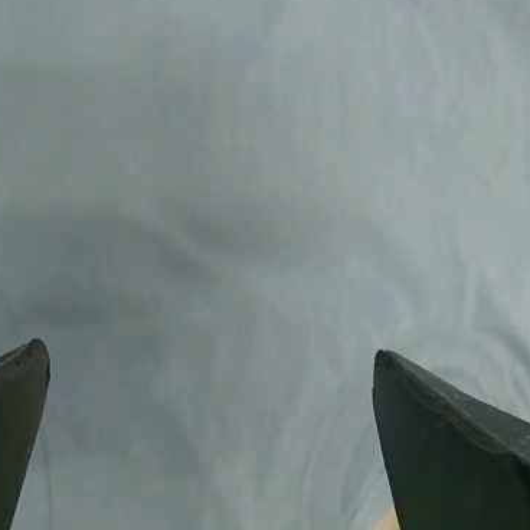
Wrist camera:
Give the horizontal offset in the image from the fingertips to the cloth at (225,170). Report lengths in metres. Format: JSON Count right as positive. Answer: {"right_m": 0.001}
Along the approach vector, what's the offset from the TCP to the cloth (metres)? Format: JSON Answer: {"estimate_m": 0.141}
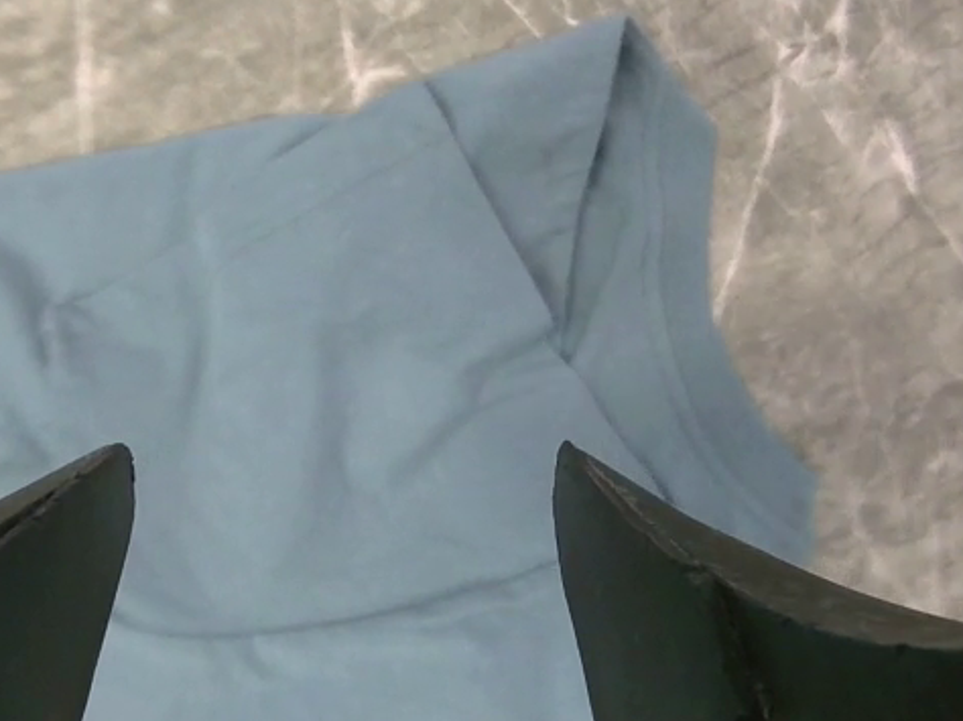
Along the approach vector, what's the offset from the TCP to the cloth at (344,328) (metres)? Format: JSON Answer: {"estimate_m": 0.143}
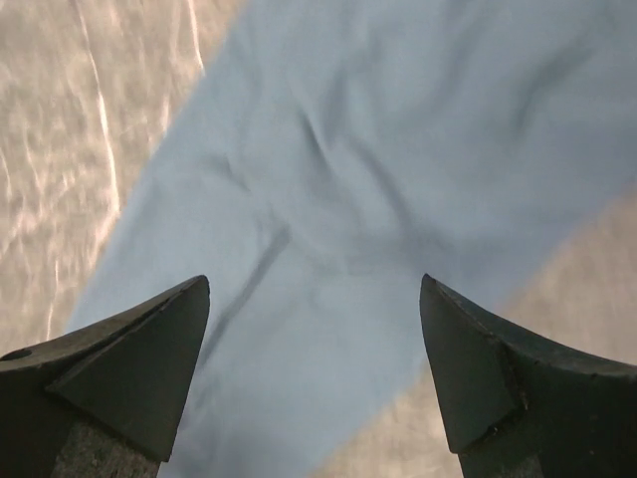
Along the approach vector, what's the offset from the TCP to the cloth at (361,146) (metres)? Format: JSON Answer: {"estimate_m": 0.138}
